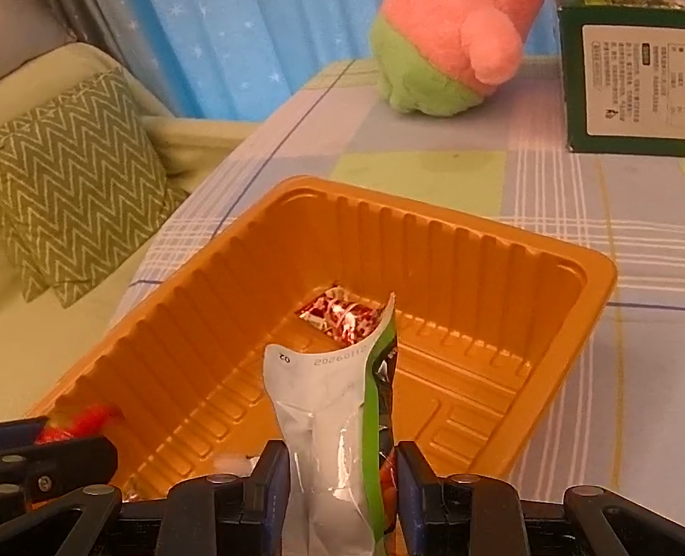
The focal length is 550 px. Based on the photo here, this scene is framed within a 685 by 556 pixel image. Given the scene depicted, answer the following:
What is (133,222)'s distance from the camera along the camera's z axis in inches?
44.58

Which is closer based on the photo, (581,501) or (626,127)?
(581,501)

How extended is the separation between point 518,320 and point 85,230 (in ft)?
3.269

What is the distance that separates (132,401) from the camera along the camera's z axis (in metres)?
0.289

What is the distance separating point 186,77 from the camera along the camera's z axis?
128.1 cm

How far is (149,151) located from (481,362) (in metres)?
1.054

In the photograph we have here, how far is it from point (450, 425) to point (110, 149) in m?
1.035

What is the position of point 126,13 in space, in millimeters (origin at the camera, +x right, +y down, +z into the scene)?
(-519, -653, 1175)

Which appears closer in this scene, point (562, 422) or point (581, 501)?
point (581, 501)

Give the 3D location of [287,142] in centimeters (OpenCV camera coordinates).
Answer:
(-5.5, -13.7, 55.2)

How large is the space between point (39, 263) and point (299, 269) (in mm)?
900

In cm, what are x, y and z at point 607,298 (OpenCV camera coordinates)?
(11.8, 0.7, 22.8)

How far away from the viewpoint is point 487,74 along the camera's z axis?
1.418ft

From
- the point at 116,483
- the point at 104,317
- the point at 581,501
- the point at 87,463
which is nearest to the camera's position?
the point at 581,501

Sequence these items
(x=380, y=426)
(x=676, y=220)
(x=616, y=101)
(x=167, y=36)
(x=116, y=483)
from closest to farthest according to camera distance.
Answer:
(x=380, y=426) → (x=116, y=483) → (x=676, y=220) → (x=616, y=101) → (x=167, y=36)

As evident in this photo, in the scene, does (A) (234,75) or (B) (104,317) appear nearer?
(B) (104,317)

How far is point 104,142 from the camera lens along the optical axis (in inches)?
42.26

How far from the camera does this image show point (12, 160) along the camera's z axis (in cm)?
94.1

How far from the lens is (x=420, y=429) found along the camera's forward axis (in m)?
0.275

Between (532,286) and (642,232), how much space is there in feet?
0.440

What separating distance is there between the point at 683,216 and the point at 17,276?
1.257 metres

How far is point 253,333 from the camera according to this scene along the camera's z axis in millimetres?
342

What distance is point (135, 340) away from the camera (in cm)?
28.8
